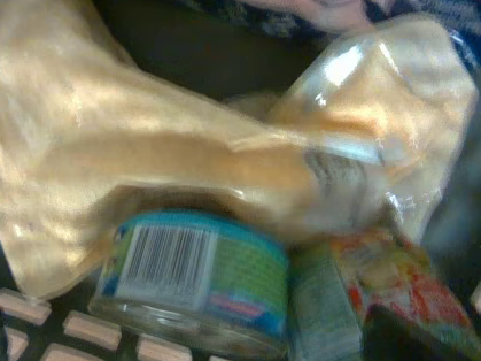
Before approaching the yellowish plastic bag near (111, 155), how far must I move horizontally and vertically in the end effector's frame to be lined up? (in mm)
Left 29 millimetres, up 24 millimetres
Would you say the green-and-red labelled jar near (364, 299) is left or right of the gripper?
Right
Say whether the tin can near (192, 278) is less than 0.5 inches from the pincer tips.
No
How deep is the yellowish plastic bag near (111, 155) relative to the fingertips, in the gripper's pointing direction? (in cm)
6.0 centimetres
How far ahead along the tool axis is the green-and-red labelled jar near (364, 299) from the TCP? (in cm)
2.9 centimetres
